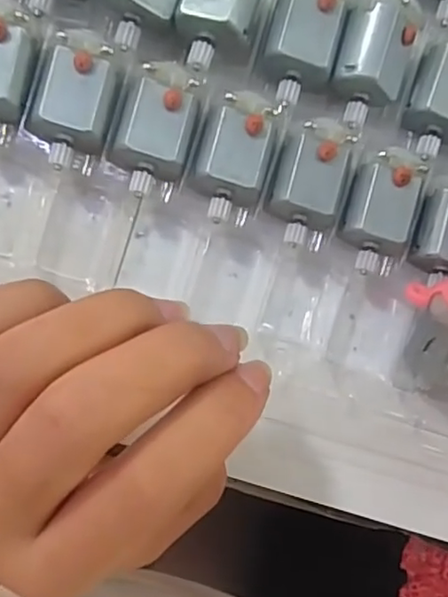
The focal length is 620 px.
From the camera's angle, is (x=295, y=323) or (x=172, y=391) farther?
(x=295, y=323)

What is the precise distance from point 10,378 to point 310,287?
98 millimetres

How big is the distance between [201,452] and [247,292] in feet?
0.229

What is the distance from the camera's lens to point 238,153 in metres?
0.169

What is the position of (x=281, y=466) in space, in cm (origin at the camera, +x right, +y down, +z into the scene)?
(1.8, 5.2, 18.7)

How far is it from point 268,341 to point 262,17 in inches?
3.53

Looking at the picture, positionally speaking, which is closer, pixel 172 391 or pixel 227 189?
pixel 172 391

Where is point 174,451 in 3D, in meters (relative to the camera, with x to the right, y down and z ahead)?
(-0.010, 0.031, 0.121)

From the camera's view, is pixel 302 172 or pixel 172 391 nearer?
pixel 172 391

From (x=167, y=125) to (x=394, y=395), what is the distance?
105 millimetres

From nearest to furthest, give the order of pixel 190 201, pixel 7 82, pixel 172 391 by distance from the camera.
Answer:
pixel 172 391 < pixel 7 82 < pixel 190 201

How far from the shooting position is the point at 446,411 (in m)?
0.193

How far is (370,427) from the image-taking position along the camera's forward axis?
19.2 centimetres

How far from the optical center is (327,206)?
0.171m

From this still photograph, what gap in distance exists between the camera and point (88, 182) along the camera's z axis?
0.179 metres

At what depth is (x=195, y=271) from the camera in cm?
18.3

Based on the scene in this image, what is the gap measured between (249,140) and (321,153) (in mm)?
20

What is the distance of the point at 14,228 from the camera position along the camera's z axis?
17.6 centimetres

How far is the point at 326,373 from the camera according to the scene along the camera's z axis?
19.0 cm

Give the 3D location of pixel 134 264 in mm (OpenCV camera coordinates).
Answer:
(-26, -9, 181)

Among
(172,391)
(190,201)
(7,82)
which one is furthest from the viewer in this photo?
(190,201)

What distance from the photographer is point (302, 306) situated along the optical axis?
0.187m
